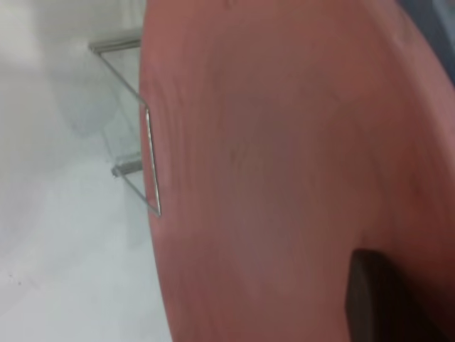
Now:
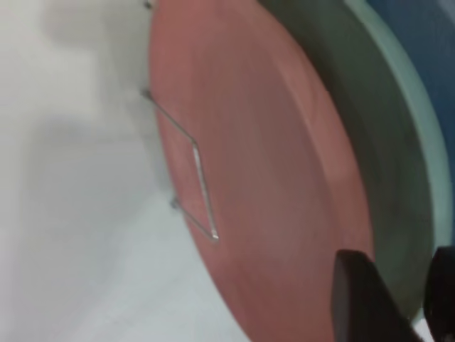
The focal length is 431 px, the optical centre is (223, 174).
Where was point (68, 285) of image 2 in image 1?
out of view
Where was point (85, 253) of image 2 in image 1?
out of view
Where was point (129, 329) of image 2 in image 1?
[39, 293]
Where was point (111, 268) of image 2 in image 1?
[27, 226]
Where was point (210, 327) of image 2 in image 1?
[128, 300]
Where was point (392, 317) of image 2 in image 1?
on the gripper
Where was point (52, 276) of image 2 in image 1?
out of view
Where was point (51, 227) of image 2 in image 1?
out of view
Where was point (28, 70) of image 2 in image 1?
out of view
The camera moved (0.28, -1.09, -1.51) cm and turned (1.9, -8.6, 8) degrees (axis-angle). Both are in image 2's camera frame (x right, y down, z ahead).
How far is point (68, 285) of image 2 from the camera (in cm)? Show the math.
Same point in image 1: out of view, so can't triangulate
Estimated depth: about 32.3 cm
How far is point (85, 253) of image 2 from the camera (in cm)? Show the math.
Same point in image 1: out of view, so can't triangulate
Estimated depth: about 32.1 cm
